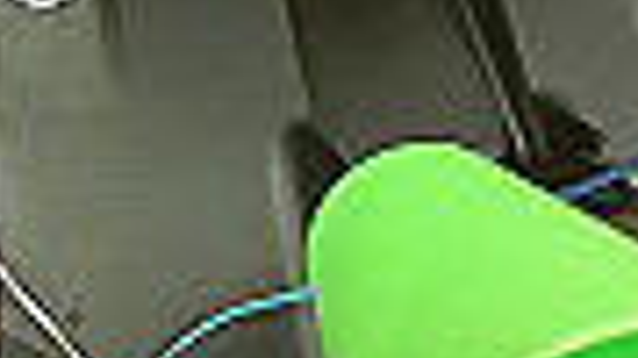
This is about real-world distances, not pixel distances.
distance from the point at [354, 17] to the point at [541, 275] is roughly 42.6 cm
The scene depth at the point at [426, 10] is 54.9 cm.
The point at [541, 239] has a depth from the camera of 13.5 cm.
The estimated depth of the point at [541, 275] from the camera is 12.2 cm.
